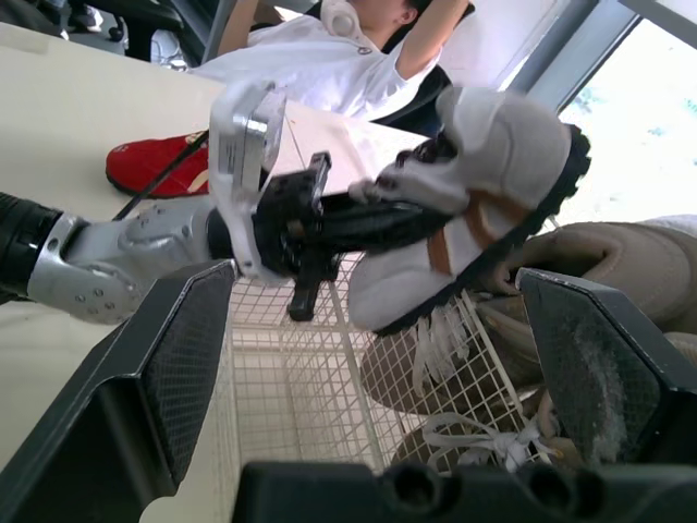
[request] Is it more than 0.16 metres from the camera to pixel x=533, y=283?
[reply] No.
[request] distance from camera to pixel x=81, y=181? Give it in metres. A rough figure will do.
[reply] 0.43
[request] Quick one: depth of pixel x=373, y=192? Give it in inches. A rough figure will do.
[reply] 9
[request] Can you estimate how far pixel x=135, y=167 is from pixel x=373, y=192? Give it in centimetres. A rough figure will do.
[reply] 31
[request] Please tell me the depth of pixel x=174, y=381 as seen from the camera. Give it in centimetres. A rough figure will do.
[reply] 7
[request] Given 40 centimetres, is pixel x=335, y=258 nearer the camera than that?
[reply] Yes.
